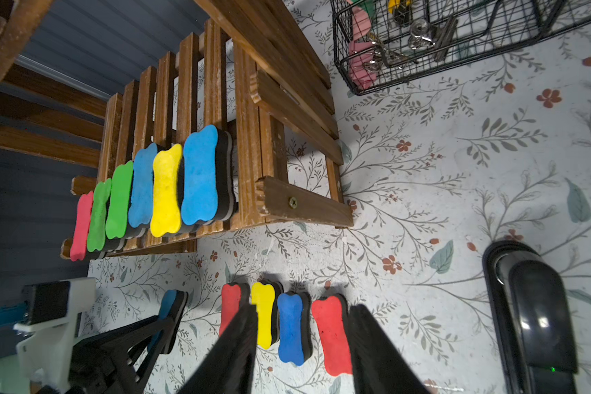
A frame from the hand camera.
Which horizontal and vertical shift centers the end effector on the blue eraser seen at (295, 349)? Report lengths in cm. 1.1 cm to the left; 19.2 cm down
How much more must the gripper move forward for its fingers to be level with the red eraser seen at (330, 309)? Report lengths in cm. ~11.1 cm
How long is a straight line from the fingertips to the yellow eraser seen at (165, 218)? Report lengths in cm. ~14.8 cm
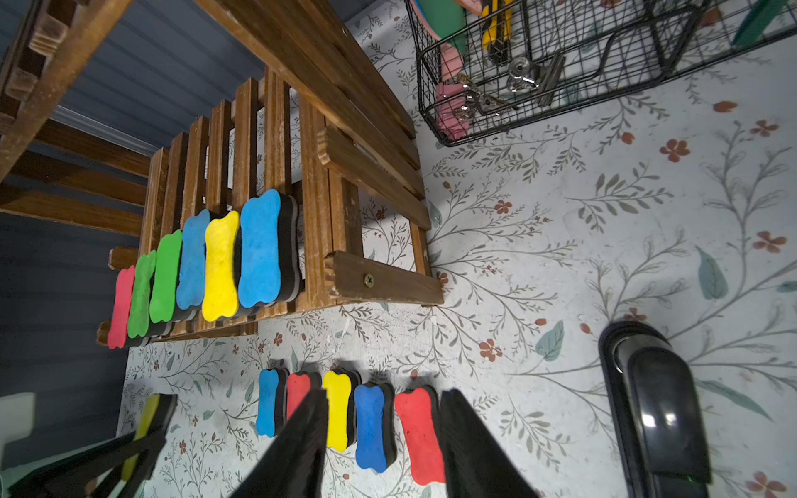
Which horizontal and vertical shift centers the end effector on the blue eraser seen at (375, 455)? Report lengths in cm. 1.1 cm to the left; 20.5 cm down
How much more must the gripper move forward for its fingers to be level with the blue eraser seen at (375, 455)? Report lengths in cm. ~9.5 cm
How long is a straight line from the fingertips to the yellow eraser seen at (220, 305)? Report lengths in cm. ~15.1 cm
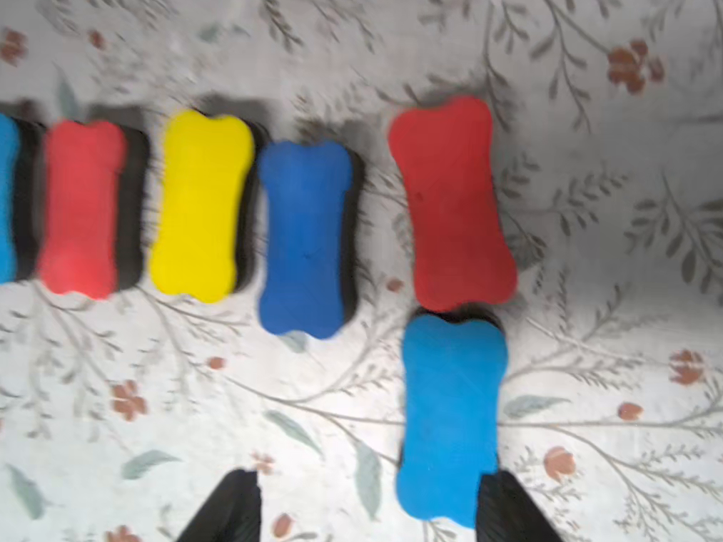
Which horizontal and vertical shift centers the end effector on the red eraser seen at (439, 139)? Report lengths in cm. 2.3 cm to the right; 3.5 cm up
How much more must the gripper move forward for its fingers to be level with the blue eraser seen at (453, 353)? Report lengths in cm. ~7.5 cm
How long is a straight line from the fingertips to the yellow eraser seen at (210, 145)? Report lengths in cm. ~14.1 cm
